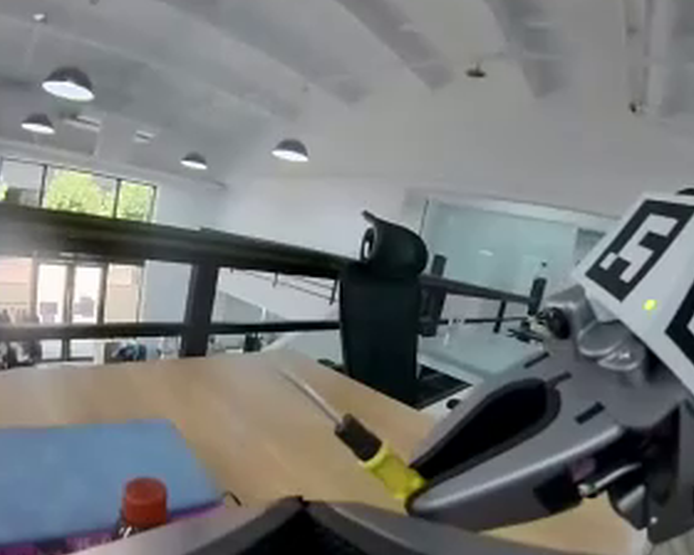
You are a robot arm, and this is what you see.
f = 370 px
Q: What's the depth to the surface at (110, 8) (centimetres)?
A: The surface at (110, 8) sits about 341.4 centimetres away.
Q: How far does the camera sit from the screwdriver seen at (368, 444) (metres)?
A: Close to 0.168 metres.
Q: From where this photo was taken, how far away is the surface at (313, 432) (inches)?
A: Maybe 21.7 inches.
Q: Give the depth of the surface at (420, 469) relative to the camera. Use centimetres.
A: About 18.6 centimetres.
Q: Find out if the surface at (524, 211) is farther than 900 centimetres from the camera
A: No.
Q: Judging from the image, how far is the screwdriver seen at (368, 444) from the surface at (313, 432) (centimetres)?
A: 42.2 centimetres or so.
